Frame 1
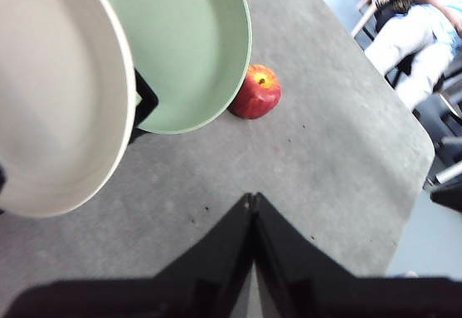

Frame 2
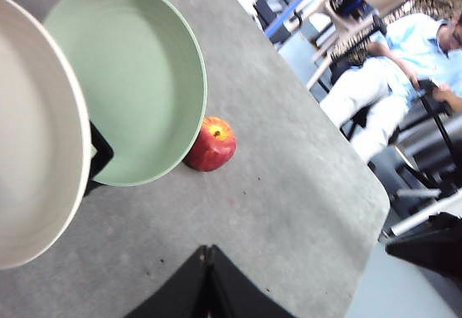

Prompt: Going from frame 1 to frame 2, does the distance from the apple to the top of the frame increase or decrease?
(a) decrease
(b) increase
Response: (b)

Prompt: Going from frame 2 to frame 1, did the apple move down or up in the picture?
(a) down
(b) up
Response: (b)

